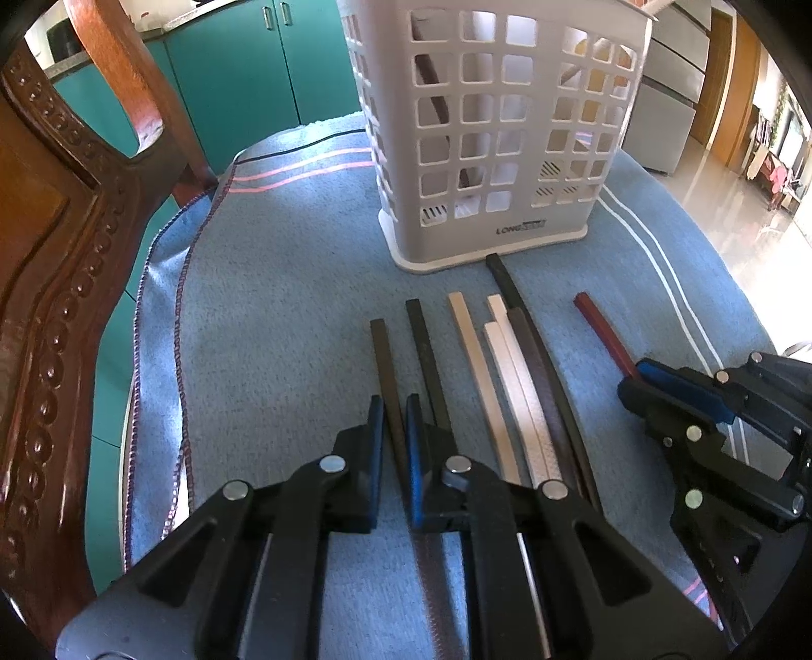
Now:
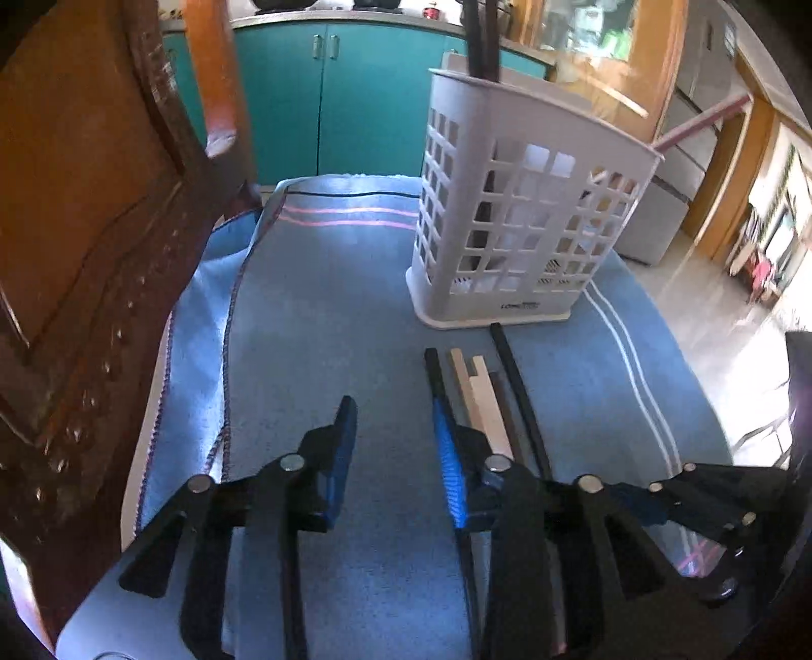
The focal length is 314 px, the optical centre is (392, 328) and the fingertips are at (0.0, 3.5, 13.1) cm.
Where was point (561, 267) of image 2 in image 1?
[561, 170]
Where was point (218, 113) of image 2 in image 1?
[142, 111]
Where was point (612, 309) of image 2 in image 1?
[638, 220]
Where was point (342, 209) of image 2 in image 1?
[297, 164]
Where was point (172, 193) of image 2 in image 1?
[88, 210]
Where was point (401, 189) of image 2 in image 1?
[359, 124]
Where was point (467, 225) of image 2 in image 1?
[412, 134]
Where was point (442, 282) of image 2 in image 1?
[408, 214]
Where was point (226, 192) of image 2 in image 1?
[159, 186]
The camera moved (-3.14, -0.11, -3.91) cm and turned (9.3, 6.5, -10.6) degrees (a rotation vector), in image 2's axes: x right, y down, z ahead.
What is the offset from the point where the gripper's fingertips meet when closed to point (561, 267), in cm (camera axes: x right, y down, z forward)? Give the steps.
Match in image 1: (561, 170)
Lens distortion: too large to triangulate
Depth by eye ≈ 18.6 cm
Right of the camera ≈ 11.3 cm
Down from the camera ≈ -4.1 cm
From the fingertips = (right, down, depth) − fingertips = (11.3, -4.1, 18.6) − (0.0, 3.5, 13.1) = (11.3, -7.6, 5.5) cm
Would the fingertips close on that exact spot? no
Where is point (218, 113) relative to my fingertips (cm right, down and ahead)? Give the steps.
Match in image 1: (142, 111)
Lens distortion: too large to triangulate
Depth by eye ≈ 17.7 cm
Right of the camera ≈ -13.9 cm
Down from the camera ≈ -17.2 cm
From the fingertips = (right, down, depth) − fingertips = (-13.9, -17.2, 17.7) − (0.0, 3.5, 13.1) = (-13.9, -20.7, 4.6) cm
Would the fingertips close on that exact spot? no
